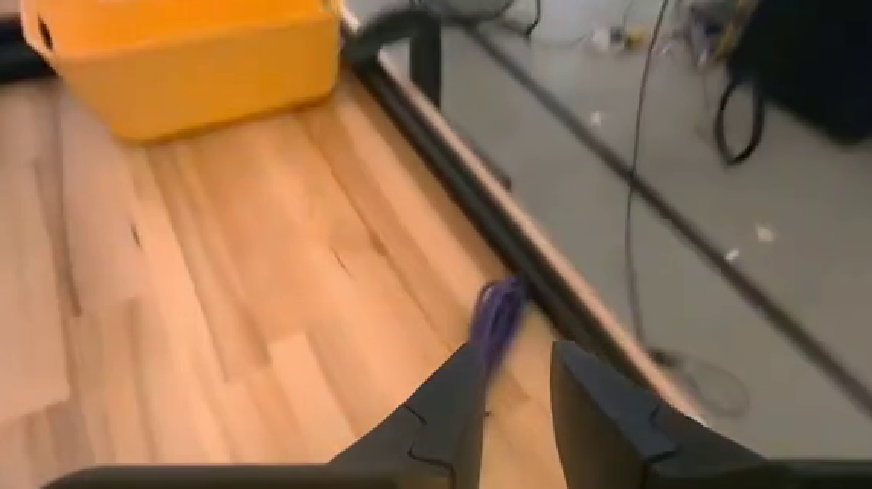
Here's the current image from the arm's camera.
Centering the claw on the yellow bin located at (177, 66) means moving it 21 cm left and 7 cm up.
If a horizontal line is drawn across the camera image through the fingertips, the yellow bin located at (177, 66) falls above it.
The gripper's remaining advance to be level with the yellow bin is 26 cm.
